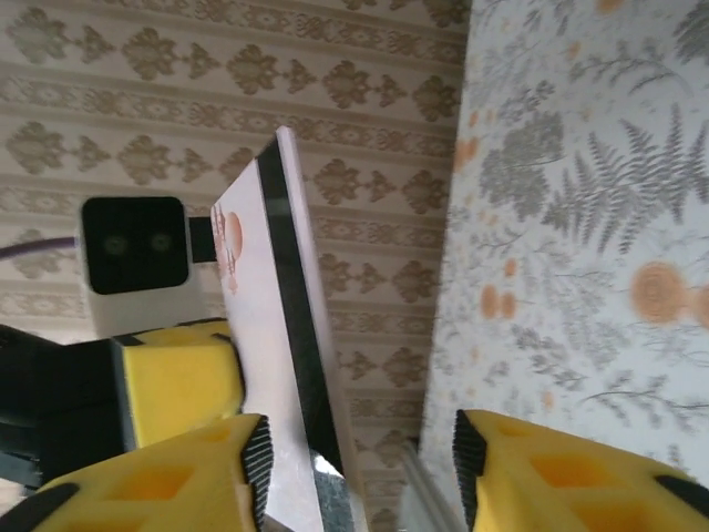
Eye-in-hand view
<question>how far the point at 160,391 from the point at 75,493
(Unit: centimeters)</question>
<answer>Roughly 6.0 cm in a straight line.</answer>
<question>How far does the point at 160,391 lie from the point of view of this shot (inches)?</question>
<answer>I'd say 4.7 in.</answer>
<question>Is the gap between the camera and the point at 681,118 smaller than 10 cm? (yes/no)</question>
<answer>No.</answer>
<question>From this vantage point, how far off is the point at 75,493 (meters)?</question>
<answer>Roughly 0.061 m from the viewpoint.</answer>
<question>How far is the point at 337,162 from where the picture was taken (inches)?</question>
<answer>Estimated at 25.3 in.</answer>
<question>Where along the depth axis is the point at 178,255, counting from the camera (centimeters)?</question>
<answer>I'd estimate 19.2 cm.</answer>
